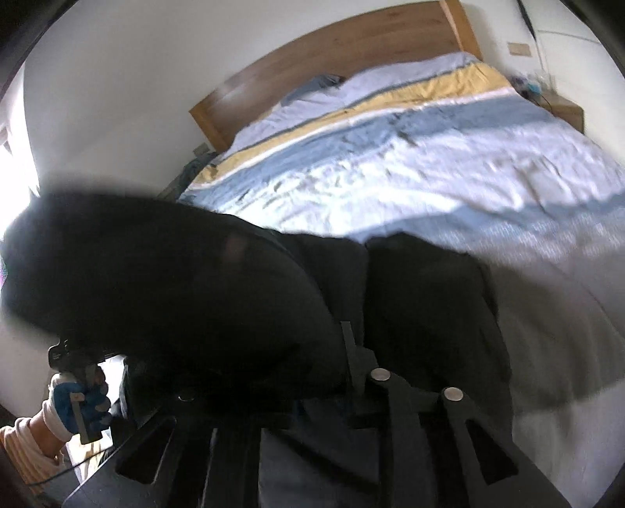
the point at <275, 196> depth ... 58.0 centimetres
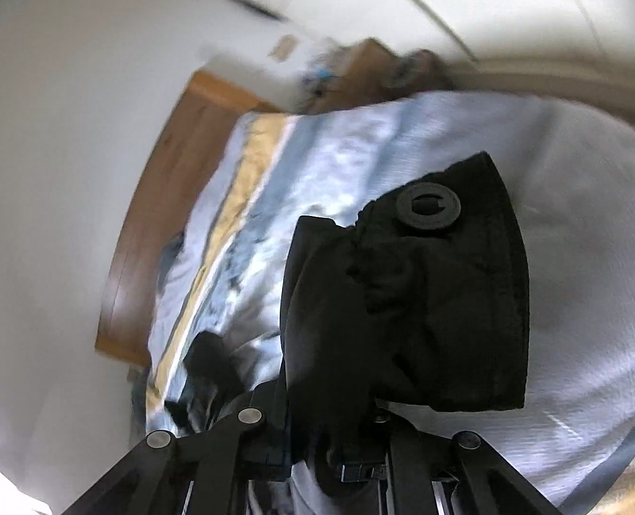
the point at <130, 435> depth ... 152.0 centimetres
